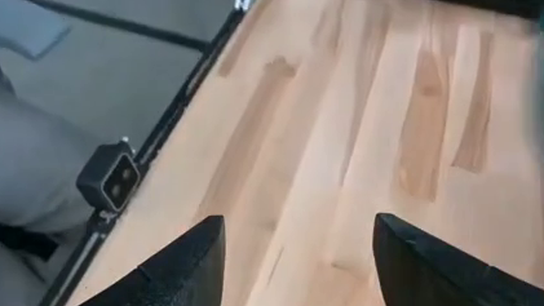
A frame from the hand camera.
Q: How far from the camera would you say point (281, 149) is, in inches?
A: 17.2 in
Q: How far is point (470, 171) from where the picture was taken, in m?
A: 0.422 m
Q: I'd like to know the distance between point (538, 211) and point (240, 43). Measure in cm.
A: 37.6 cm
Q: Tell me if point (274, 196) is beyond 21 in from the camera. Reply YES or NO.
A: NO
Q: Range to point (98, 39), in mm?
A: 1857 mm
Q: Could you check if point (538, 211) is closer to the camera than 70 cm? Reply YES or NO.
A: YES
